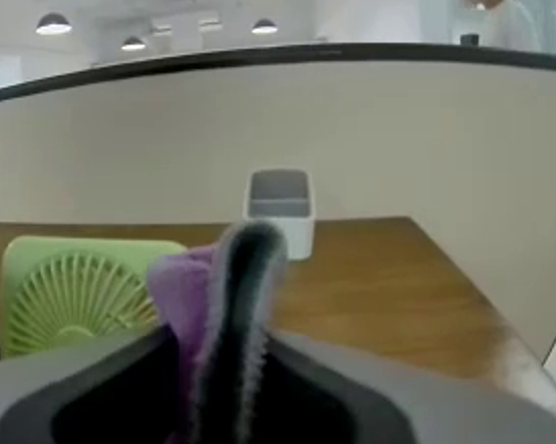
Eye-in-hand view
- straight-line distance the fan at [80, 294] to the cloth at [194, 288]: 0.095 meters
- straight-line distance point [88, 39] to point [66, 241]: 6.587 meters
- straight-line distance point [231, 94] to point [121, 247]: 0.353 meters
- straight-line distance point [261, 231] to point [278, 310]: 0.246 meters
